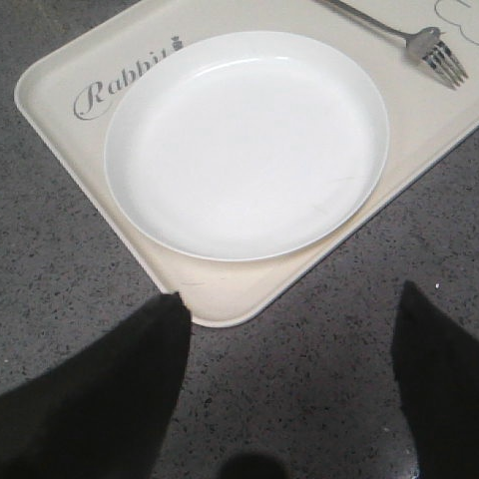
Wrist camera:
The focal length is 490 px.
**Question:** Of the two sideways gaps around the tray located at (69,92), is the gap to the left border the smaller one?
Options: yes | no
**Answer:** yes

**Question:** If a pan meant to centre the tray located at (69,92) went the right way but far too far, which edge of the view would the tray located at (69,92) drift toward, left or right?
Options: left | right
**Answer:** right

